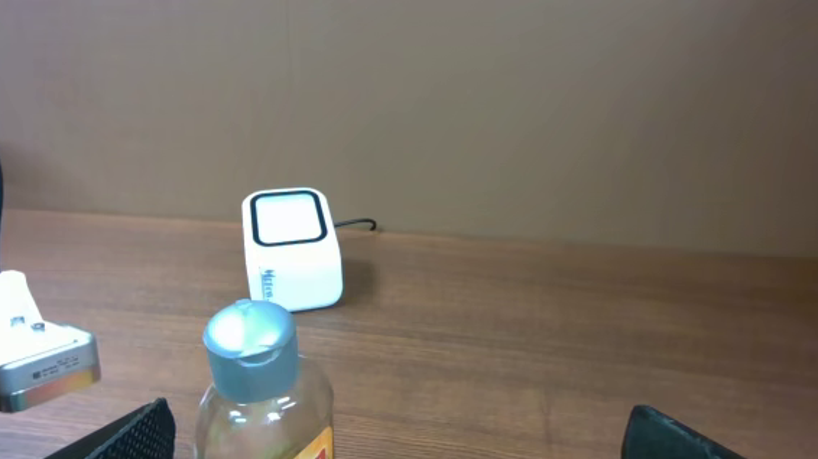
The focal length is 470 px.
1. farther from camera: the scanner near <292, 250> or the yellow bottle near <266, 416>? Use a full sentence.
Checking the scanner near <292, 250> against the yellow bottle near <266, 416>, the farther from the camera turns out to be the scanner.
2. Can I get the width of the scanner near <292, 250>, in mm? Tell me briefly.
Width-wise, the scanner near <292, 250> comes in at 89 millimetres.
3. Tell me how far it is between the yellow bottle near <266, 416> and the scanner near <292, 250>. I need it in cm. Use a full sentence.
The yellow bottle near <266, 416> and the scanner near <292, 250> are 29.9 centimetres apart.
